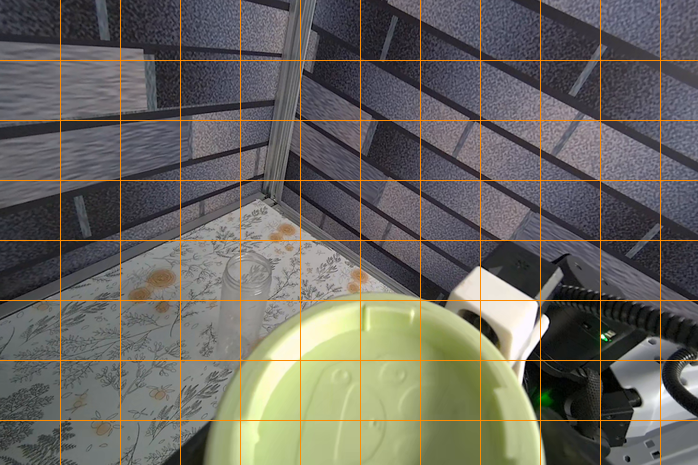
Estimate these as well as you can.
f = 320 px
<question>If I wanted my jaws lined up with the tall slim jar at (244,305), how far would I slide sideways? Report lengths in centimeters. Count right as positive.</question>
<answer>-16.4</answer>
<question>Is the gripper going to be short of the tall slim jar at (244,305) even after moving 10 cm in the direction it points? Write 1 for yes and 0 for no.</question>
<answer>1</answer>
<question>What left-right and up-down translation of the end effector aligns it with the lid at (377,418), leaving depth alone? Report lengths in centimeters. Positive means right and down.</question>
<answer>[-0.1, -1.6]</answer>
